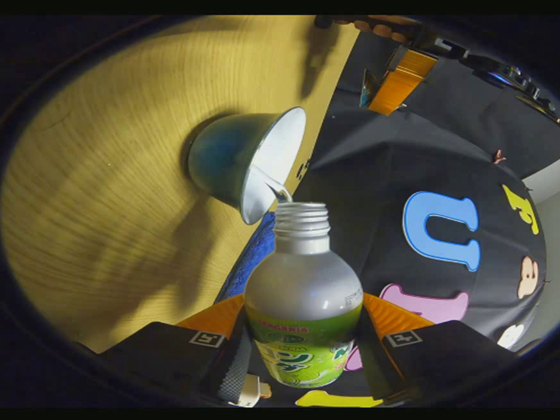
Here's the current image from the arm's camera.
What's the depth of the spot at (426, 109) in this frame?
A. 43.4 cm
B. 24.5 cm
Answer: A
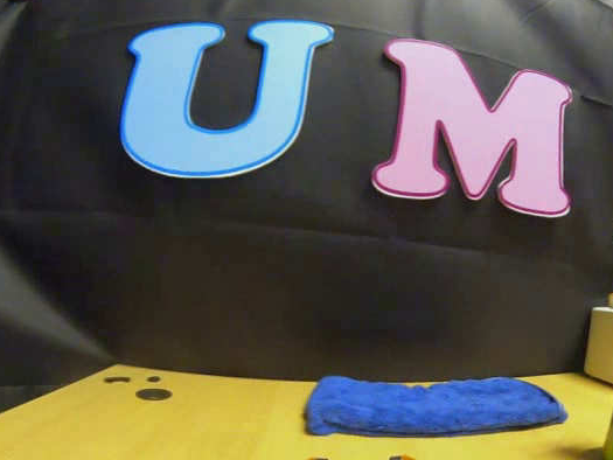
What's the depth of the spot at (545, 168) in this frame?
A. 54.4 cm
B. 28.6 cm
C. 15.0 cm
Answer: A
